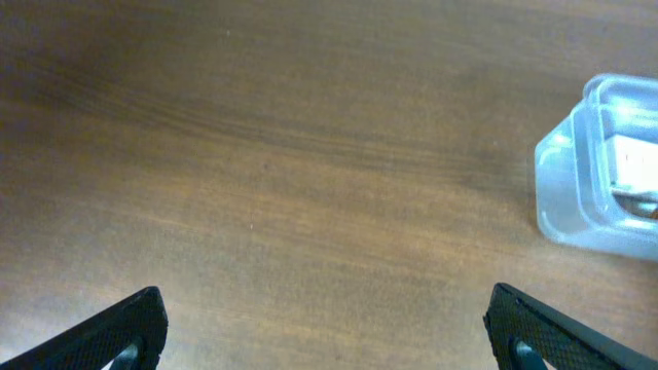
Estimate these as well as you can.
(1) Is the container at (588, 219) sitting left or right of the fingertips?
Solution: right
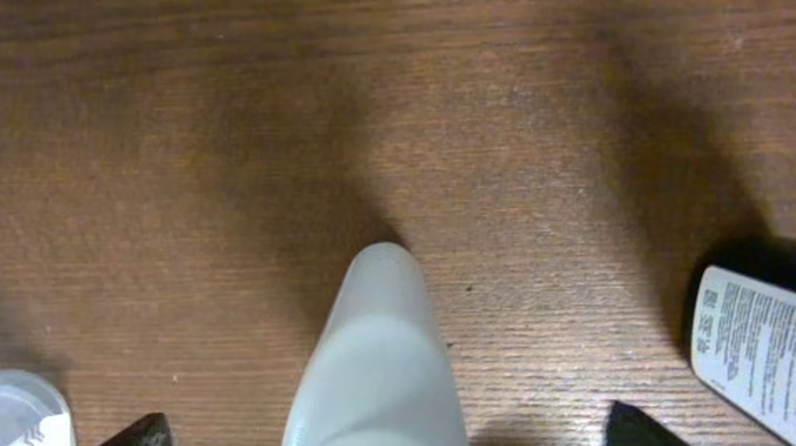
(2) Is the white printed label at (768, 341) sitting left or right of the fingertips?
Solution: right
